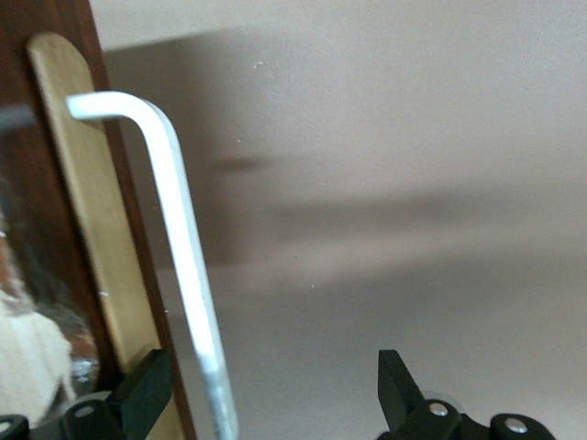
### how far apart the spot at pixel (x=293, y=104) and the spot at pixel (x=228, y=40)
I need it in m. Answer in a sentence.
The spot at pixel (x=293, y=104) and the spot at pixel (x=228, y=40) sit about 0.064 m from each other.

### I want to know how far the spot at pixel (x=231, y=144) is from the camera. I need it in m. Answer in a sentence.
The camera sees the spot at pixel (x=231, y=144) at a depth of 0.269 m.

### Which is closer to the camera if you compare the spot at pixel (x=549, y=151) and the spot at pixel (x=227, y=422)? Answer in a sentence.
Of the spot at pixel (x=549, y=151) and the spot at pixel (x=227, y=422), the one in front from the camera's view is the spot at pixel (x=227, y=422).

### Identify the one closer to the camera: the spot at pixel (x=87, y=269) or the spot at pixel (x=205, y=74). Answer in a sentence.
Weighing the spot at pixel (x=87, y=269) against the spot at pixel (x=205, y=74) for camera distance, the nearer is the spot at pixel (x=87, y=269).

